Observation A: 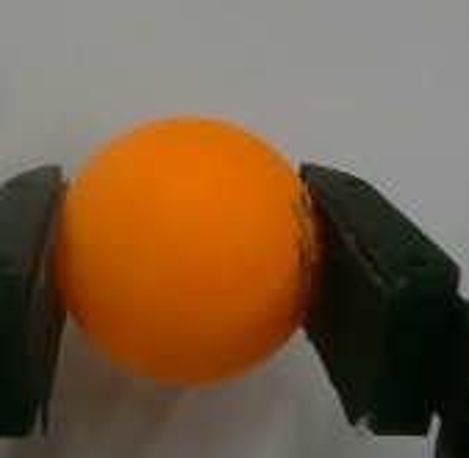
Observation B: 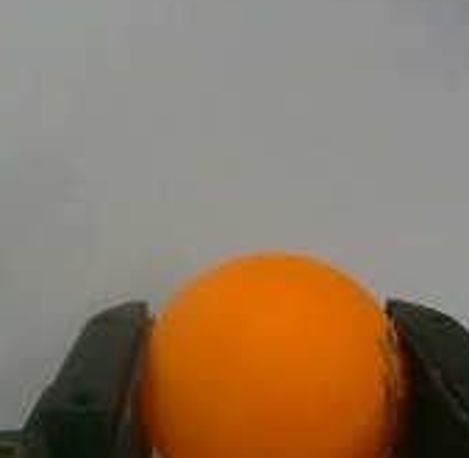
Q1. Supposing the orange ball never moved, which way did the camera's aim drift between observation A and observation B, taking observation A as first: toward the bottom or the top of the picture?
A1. the top

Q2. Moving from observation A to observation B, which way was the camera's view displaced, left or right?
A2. left

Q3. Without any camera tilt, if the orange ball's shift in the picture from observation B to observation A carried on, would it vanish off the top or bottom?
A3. top

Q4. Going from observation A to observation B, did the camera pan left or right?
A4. left

